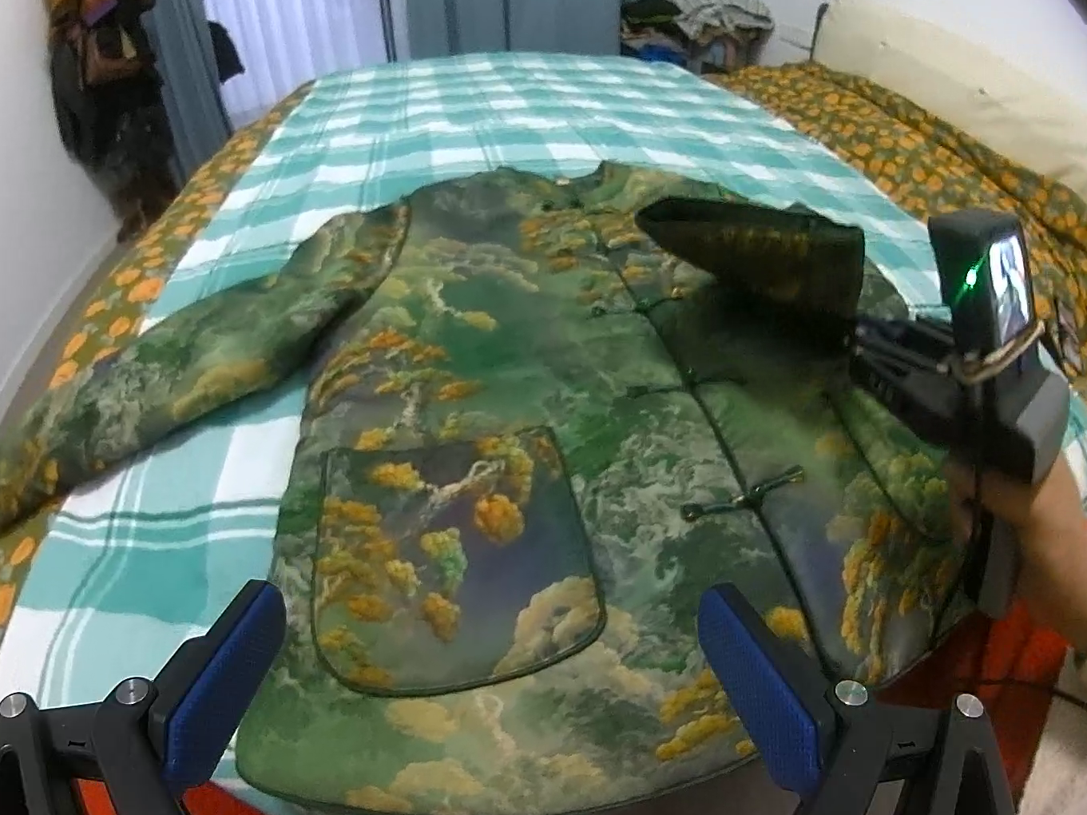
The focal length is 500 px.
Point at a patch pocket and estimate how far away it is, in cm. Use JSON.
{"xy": [454, 574], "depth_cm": 22.1}
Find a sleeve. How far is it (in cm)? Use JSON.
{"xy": [242, 339], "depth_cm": 35.2}
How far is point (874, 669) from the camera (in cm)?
16.3
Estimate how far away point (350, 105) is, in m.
0.917
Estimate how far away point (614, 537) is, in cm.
22.9
